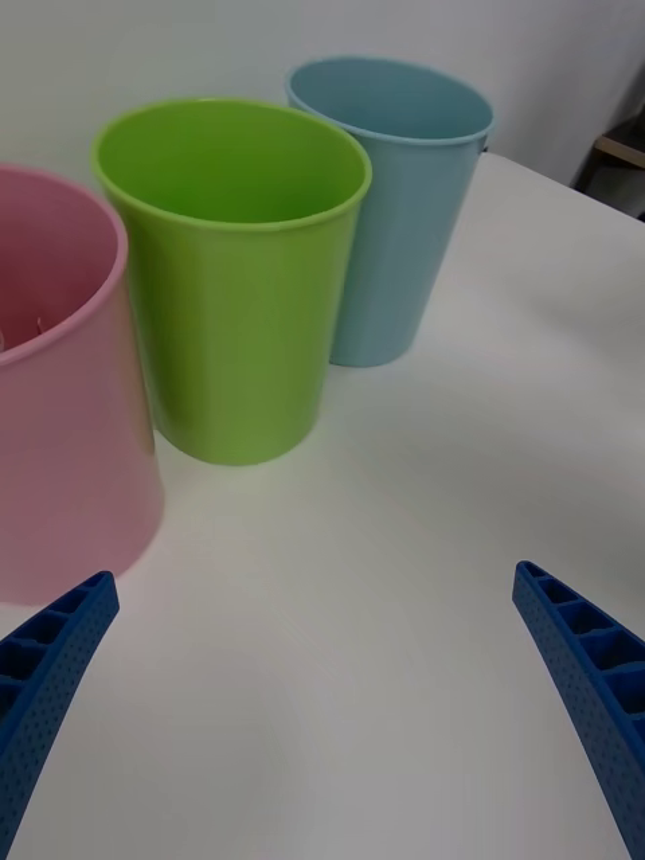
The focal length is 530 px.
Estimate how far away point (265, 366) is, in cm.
35.4
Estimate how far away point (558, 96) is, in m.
1.009
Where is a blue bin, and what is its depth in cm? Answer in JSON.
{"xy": [422, 141], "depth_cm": 34.6}
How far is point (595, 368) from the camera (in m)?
0.569
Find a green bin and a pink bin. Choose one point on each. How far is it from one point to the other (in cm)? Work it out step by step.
Green bin: pixel (241, 246), depth ≈ 27.1 cm
Pink bin: pixel (79, 473), depth ≈ 27.6 cm
Offset across the image ≈ 14.5 cm
Depth offset = 27.6 - 27.1 = 0.5 cm
Distance = sqrt(offset across the image^2 + depth offset^2) = sqrt(14.5^2 + 0.5^2) = 14.5 cm
